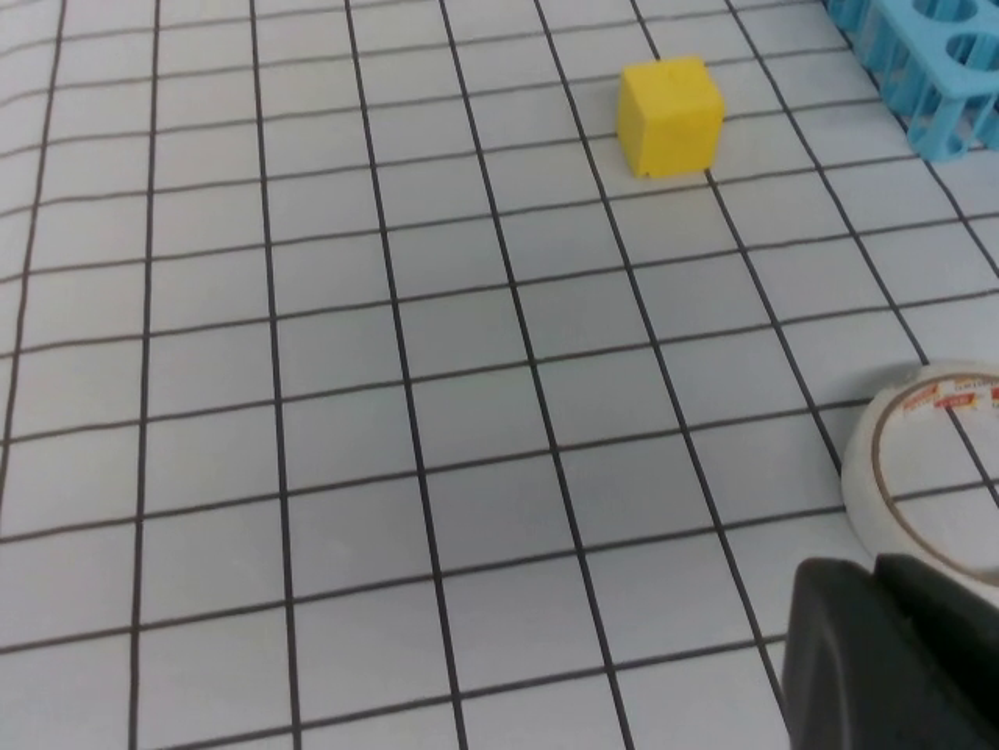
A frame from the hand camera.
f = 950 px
Query: Could a parallel gripper set to 7.1 centimeters close around the yellow cube? Return a boolean.
Result: True
Query: Which of the two, the yellow cube or the tape roll, is further from the camera?
Result: The yellow cube.
